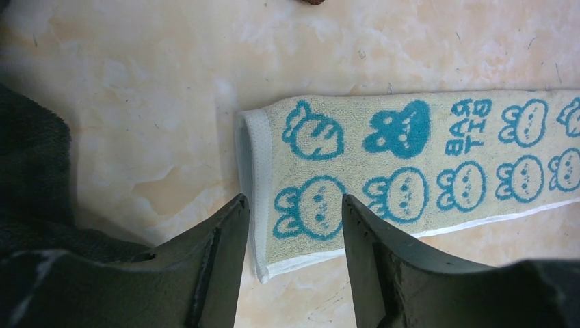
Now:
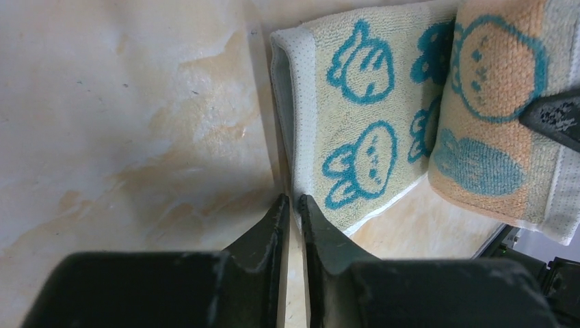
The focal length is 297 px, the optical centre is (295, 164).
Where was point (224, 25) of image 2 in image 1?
[351, 81]
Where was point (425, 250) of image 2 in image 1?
hidden
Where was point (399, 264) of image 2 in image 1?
on the gripper
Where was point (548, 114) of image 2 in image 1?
moved
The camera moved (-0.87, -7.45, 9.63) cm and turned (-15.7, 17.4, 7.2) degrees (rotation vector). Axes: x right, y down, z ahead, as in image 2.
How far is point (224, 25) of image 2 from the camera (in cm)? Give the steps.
Match in image 1: (351, 81)
Lens distortion: small
Without the rotation = (351, 81) rotated by (15.7, -17.4, -7.2) degrees = (243, -18)
Shift in y = -18 - 25 = -43 px
Pixels from centre = -18 - 164 = -182 px
Depth = (focal length * move down - pixels from centre * move ahead) / shift = (297 * (-7.45) - (-182) * 9.63) / (-43) = (-2212.65 - (-1752.66)) / (-43) = -459.99 / (-43) = 10.7 cm
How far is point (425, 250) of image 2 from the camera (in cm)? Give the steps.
Match in image 1: hidden, so can't triangulate
Depth ~ 29.7 cm
